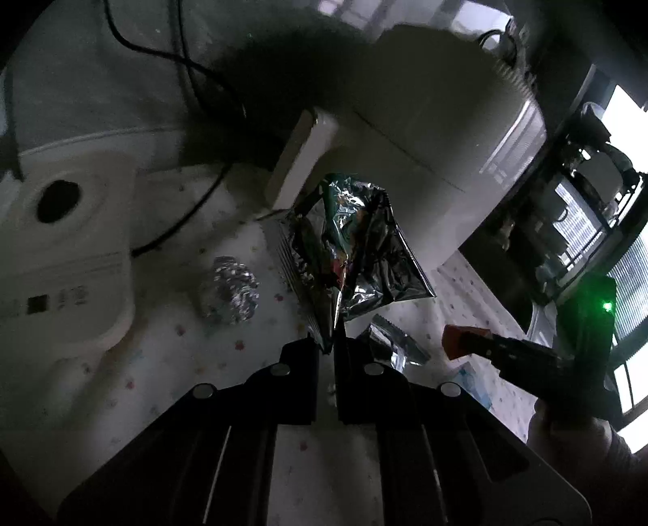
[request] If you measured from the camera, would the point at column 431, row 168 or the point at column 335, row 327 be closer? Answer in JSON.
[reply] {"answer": "point at column 335, row 327"}
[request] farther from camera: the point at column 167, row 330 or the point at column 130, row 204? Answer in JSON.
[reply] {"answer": "point at column 130, row 204"}
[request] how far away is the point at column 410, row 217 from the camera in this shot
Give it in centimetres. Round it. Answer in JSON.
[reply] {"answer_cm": 21}
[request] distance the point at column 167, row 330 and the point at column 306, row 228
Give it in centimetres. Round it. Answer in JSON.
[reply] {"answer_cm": 12}
